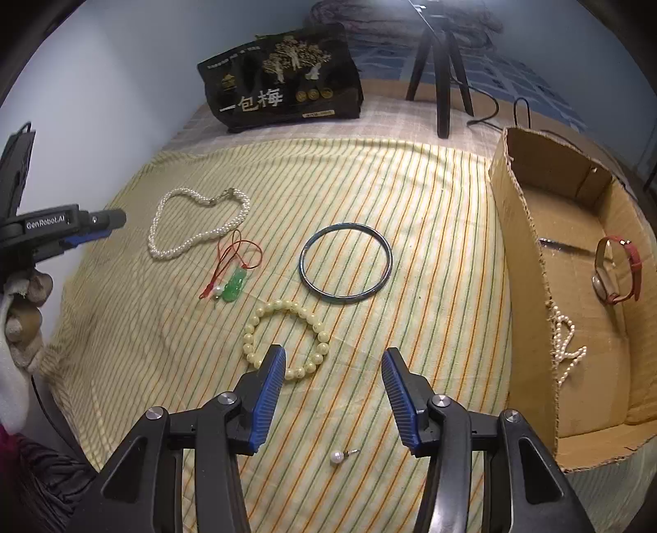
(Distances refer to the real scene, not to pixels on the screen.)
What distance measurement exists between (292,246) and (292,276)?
0.030m

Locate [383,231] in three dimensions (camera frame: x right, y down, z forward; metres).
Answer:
(0.043, -0.044, 0.200)

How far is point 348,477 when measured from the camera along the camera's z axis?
12.3 cm

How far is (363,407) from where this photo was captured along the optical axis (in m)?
0.144

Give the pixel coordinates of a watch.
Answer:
(616,271)

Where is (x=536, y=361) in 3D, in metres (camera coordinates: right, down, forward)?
(0.107, 0.039, 0.095)

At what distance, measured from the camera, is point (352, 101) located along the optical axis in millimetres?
280

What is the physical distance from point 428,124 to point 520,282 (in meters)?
0.259

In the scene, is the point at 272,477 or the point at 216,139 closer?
the point at 272,477

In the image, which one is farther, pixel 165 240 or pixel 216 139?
pixel 216 139

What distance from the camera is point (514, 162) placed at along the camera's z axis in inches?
7.09

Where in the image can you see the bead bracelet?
[288,340]

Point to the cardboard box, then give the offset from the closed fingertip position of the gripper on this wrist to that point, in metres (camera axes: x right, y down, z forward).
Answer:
(526, 246), offset (0.117, -0.060, -0.012)

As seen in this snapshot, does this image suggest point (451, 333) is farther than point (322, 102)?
No

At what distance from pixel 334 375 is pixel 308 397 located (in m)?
0.023

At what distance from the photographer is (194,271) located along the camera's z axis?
21.8 centimetres

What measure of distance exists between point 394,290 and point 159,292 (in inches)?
8.79

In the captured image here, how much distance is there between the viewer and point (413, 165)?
0.228 meters

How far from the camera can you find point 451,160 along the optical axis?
224 millimetres

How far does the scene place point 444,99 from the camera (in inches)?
9.20

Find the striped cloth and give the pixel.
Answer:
[431, 205]
